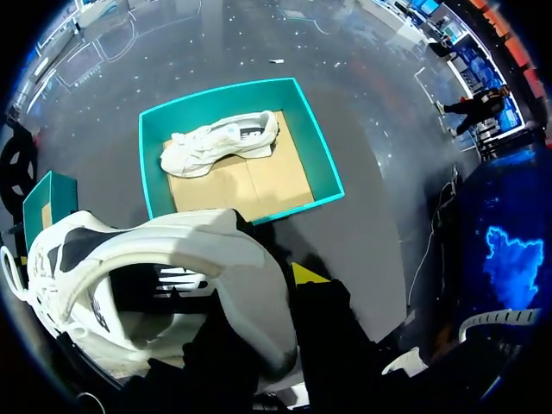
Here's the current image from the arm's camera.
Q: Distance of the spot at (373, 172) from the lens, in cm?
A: 54.8 centimetres
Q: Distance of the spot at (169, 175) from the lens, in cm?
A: 40.7 centimetres
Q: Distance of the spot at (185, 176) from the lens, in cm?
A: 39.7 centimetres
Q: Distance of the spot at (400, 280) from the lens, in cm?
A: 52.6 centimetres
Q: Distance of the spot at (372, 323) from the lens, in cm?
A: 47.8 centimetres
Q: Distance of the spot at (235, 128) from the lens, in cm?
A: 37.0 centimetres
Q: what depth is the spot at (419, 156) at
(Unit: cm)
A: 171.2 centimetres
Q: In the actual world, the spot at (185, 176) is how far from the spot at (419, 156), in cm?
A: 237.2 centimetres
